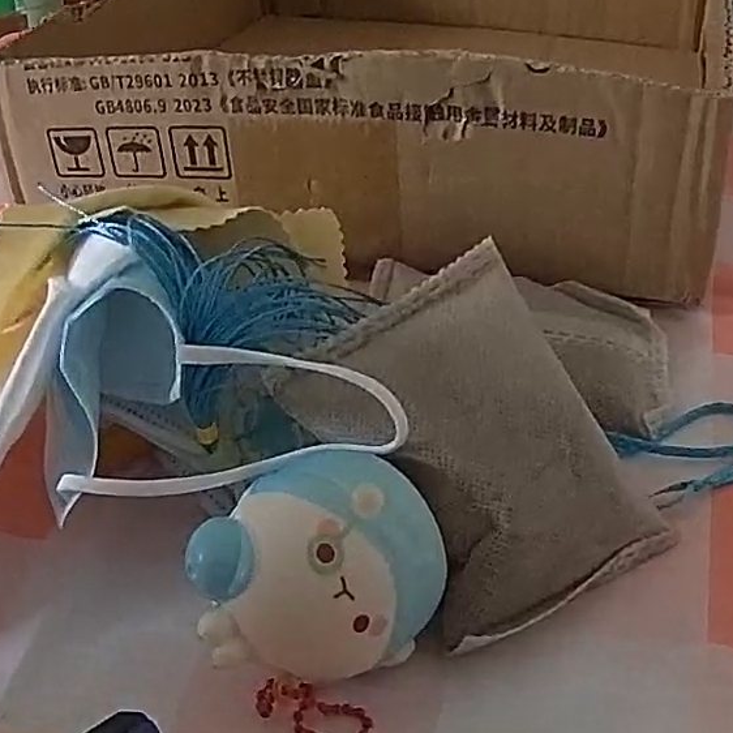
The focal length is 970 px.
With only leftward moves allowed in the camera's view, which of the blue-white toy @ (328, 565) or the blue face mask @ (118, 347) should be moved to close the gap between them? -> the blue-white toy
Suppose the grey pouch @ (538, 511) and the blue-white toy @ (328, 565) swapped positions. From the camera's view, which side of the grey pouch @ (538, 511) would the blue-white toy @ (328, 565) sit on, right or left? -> right
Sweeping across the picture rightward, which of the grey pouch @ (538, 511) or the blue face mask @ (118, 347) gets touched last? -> the grey pouch
